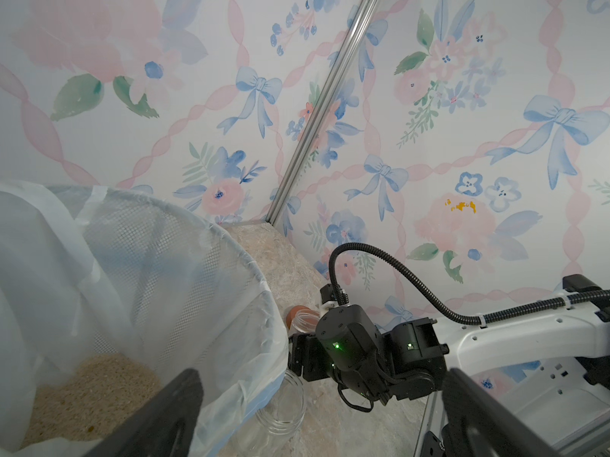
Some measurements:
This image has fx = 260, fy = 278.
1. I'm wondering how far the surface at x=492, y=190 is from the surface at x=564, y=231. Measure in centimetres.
16.3 centimetres.
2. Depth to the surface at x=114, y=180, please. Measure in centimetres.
54.7 centimetres.
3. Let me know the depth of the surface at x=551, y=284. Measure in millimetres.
539 millimetres.
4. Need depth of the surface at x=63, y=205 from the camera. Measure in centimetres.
23.7 centimetres.
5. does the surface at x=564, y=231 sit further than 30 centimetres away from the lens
Yes.
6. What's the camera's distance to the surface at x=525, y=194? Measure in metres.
0.553 metres.
